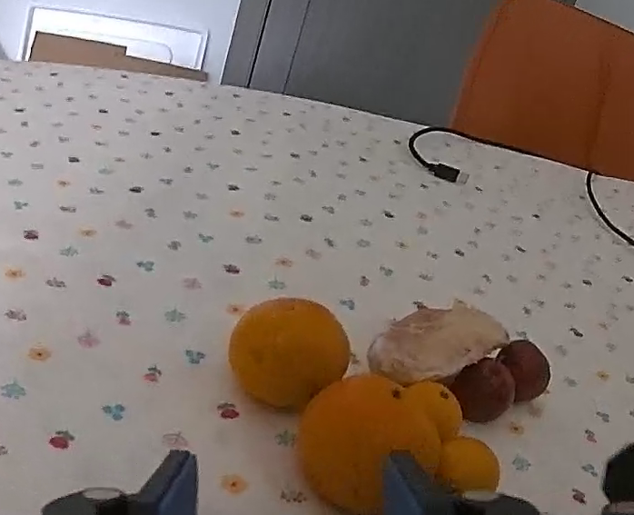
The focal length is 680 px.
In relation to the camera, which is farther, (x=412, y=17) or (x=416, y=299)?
(x=412, y=17)

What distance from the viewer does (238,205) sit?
349mm

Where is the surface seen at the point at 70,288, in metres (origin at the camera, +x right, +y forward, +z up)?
(-0.095, 0.248, -0.011)

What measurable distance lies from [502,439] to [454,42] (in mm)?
1662

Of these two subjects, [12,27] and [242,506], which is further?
[12,27]

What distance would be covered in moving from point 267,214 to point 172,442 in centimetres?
16.9

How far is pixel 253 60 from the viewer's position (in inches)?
66.25

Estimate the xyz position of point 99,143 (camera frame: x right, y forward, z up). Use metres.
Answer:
(-0.125, 0.374, 0.067)

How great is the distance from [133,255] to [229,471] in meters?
0.120

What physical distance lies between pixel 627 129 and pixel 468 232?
565 millimetres

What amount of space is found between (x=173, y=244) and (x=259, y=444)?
12.0cm

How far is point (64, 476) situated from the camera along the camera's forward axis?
17.3 centimetres

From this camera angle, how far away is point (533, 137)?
2.533 feet

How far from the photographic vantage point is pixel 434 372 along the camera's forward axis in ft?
0.749

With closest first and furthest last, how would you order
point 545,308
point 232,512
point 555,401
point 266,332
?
point 232,512 → point 266,332 → point 555,401 → point 545,308

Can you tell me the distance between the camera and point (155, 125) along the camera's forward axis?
1.383 ft

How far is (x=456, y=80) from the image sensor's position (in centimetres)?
179.3

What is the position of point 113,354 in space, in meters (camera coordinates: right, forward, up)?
(-0.069, 0.223, -0.033)

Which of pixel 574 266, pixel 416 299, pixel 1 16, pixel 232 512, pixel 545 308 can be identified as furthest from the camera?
pixel 1 16

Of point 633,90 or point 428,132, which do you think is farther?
point 633,90

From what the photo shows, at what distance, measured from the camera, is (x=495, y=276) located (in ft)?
1.179

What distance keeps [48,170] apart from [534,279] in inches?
10.67

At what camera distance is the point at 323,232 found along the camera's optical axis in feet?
1.133
